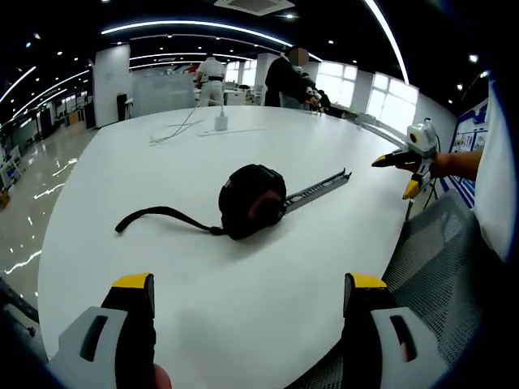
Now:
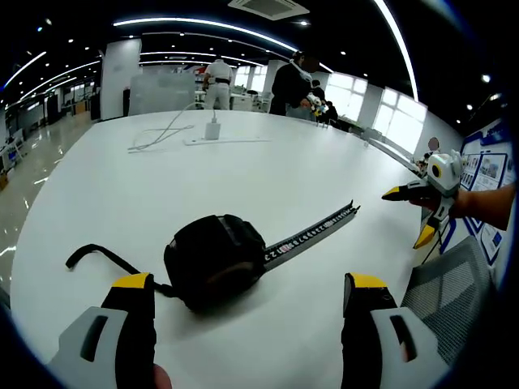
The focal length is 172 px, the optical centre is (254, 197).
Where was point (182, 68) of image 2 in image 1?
[172, 69]
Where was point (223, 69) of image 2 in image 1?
[215, 66]
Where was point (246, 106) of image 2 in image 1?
[240, 101]
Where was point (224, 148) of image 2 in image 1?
[232, 137]
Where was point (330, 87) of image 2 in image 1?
[321, 76]
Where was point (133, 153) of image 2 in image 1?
[153, 146]
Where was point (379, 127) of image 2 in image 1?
[373, 112]
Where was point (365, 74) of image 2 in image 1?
[354, 61]
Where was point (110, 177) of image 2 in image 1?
[139, 165]
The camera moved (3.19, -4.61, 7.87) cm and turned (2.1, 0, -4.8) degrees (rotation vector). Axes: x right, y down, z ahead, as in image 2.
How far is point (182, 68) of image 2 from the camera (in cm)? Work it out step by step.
In image 1: (172, 69)
Lens distortion: too large to triangulate
Depth ≈ 463.5 cm
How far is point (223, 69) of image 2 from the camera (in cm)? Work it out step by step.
In image 1: (215, 66)
Lens distortion: too large to triangulate
Depth ≈ 196.4 cm
